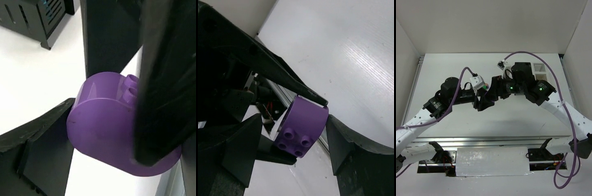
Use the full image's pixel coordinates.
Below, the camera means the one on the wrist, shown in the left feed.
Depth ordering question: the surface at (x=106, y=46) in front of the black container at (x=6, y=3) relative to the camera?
yes

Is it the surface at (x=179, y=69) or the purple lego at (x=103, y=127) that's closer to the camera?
the surface at (x=179, y=69)

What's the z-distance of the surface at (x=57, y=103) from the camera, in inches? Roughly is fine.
about 18 in

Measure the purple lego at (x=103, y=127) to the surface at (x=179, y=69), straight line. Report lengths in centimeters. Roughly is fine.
about 6 cm

